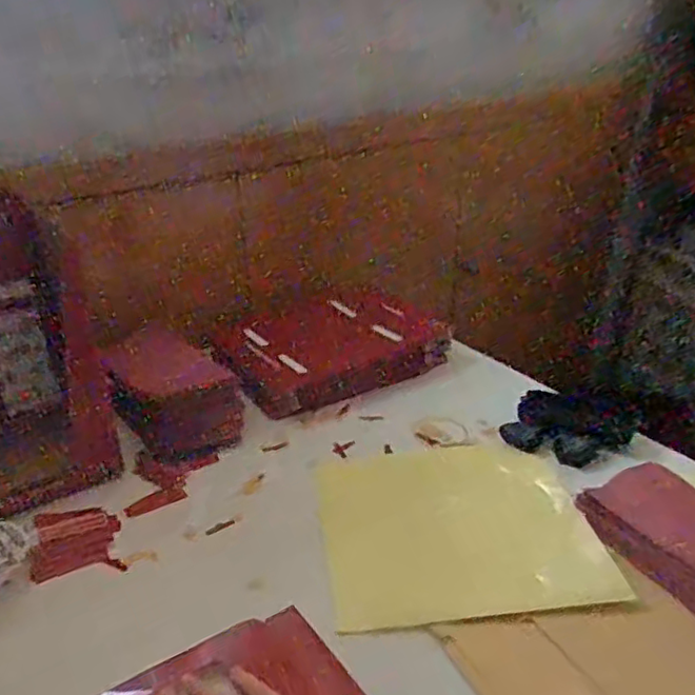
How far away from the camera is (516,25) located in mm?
1158

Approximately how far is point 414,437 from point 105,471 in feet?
1.08

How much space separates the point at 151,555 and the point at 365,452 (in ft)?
0.82

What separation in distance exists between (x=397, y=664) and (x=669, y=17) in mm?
1261

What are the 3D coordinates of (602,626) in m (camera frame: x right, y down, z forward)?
(0.185, 0.204, 0.469)

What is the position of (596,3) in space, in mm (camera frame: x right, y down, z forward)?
(411, -570, 1209)

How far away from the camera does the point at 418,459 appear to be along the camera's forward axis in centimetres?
67.2

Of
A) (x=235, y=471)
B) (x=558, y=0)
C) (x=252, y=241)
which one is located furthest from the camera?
(x=558, y=0)

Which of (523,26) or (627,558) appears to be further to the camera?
(523,26)

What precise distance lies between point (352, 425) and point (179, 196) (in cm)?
34.8

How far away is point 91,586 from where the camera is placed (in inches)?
19.11

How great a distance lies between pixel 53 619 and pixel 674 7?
137.8 cm

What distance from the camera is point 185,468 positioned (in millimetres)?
636

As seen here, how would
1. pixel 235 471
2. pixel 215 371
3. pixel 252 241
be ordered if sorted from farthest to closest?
pixel 252 241 > pixel 215 371 > pixel 235 471

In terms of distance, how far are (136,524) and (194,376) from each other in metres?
0.20

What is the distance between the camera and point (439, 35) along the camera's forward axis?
1070 mm

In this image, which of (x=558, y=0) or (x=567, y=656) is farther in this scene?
(x=558, y=0)

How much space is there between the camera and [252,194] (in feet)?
2.72

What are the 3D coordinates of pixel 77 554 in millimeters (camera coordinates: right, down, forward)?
(-231, 177, 513)

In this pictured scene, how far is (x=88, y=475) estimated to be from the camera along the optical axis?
0.60m

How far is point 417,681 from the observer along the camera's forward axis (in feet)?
1.39

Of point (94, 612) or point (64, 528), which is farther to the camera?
point (64, 528)

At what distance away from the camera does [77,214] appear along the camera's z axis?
2.295ft
